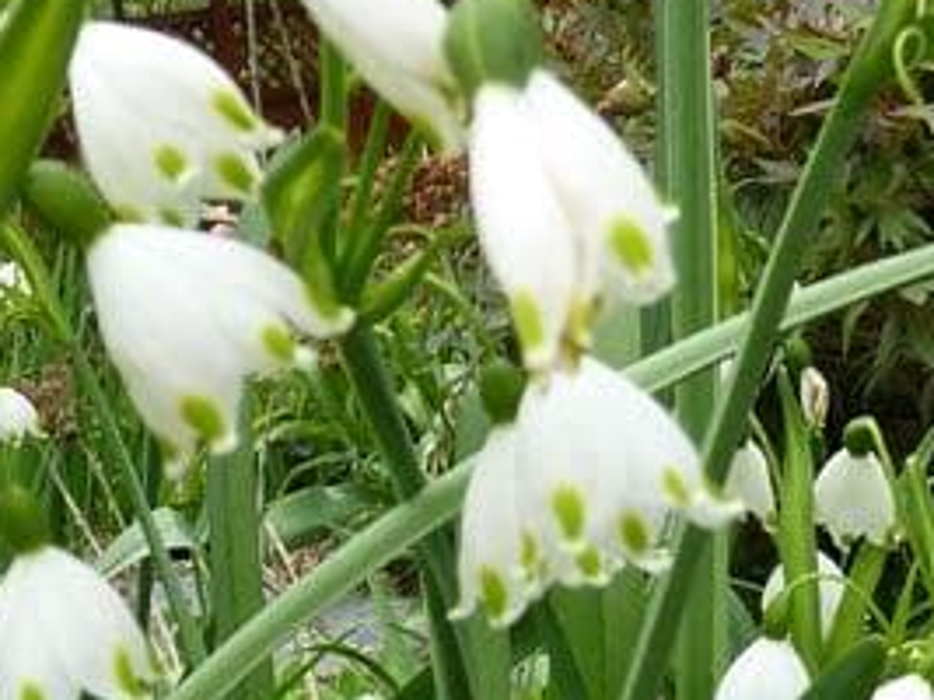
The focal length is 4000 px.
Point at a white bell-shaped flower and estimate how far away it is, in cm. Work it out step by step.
Pixel: (561, 215)
Opposite edges: (522, 85), (585, 344)
Apparent span = √((585 − 522)² + (344 − 85)²) = 267 px
Actual span ≈ 2.0 cm
Distance from the camera = focal length × actual span ÷ apparent span = 4000 × 2.0 ÷ 267 = 30.0 cm
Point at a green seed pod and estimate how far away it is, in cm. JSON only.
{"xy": [494, 33], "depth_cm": 29.6}
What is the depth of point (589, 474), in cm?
32.3
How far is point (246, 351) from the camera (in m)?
0.320
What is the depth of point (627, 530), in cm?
33.0
